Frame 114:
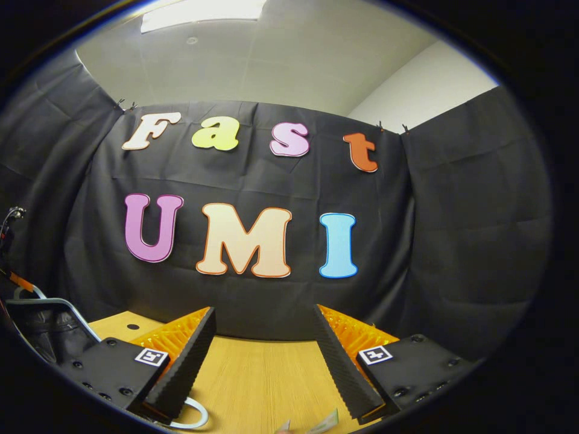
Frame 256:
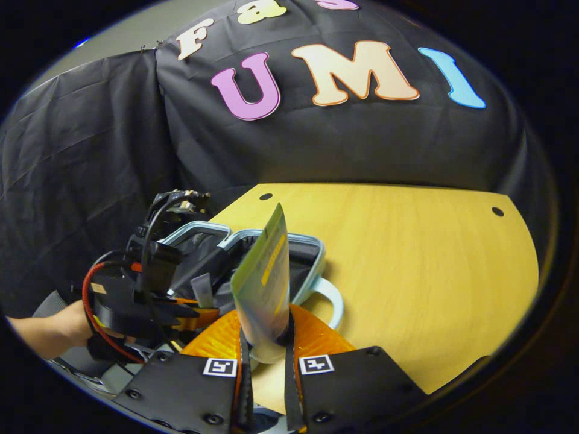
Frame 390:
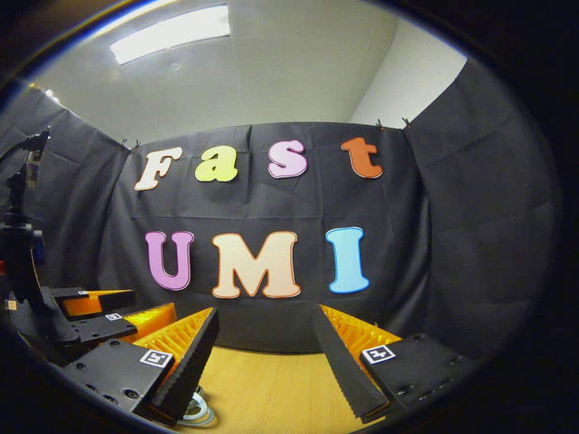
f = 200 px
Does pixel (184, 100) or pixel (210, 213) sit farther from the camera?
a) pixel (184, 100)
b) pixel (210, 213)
a
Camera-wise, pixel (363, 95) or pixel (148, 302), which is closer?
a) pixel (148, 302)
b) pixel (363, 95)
a
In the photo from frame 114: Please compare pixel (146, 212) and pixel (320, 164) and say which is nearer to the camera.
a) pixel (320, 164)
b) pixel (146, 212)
b
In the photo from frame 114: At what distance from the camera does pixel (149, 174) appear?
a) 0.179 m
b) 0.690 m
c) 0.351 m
b
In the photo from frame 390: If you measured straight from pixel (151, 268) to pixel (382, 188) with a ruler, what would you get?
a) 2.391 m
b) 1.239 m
b
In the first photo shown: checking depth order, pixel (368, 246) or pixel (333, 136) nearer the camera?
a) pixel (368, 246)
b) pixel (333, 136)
a
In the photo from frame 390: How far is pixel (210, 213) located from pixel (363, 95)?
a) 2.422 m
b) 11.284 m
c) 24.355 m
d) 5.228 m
a
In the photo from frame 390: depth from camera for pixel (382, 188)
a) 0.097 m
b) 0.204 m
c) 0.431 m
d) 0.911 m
d
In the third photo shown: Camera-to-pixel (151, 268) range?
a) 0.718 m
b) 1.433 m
a
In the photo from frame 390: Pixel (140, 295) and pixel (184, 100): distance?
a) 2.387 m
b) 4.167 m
a
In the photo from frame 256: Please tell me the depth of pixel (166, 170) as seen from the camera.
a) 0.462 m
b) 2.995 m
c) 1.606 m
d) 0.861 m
d
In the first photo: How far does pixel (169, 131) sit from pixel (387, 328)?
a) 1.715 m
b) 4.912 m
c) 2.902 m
a
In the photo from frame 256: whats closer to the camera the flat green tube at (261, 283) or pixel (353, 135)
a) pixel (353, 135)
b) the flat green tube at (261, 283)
b
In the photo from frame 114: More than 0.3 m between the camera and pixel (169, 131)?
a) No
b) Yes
b
